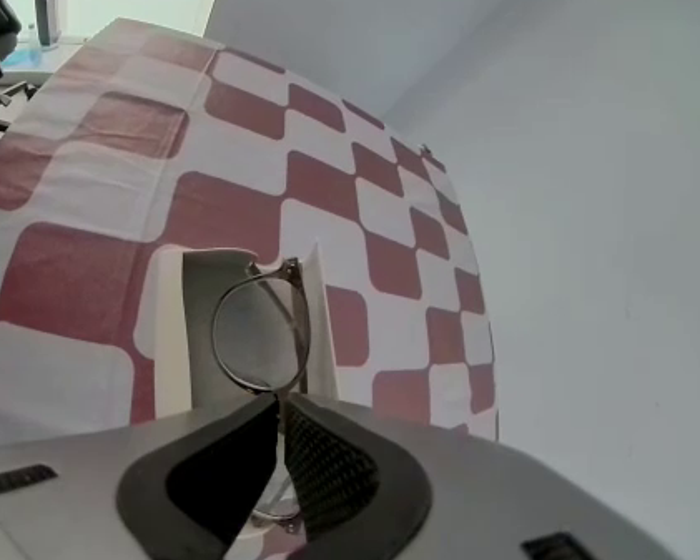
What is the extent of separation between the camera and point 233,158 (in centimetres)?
18.1

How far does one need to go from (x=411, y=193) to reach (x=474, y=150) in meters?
0.849

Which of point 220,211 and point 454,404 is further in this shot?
point 454,404

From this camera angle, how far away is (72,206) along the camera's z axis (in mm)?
90

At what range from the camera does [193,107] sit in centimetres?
16.7

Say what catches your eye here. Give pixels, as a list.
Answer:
- open white glasses case (172, 326)

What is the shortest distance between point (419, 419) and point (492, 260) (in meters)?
0.840

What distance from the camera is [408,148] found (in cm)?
41.2

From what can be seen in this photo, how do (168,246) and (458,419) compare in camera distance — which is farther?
(458,419)

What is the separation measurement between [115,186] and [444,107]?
1348 mm

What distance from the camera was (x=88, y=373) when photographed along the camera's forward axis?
0.275 ft

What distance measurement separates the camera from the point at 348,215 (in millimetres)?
252

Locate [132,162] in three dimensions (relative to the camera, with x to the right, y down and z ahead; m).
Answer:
(-0.150, -0.086, 0.123)

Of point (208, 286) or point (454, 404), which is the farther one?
point (454, 404)

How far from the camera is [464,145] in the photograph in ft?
3.258

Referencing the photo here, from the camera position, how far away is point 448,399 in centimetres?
27.9

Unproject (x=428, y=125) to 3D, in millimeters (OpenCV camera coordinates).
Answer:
(413, -734, 1124)
